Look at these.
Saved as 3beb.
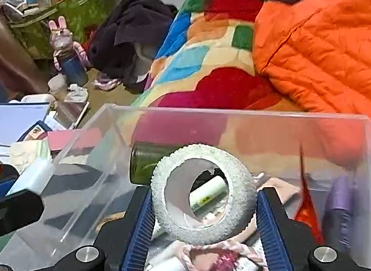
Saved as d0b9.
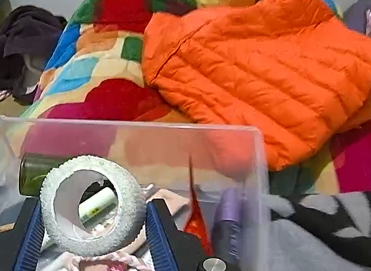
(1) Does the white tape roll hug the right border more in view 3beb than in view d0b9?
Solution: yes
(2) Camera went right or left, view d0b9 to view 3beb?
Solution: left
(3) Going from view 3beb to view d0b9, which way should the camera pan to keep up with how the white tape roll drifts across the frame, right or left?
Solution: left
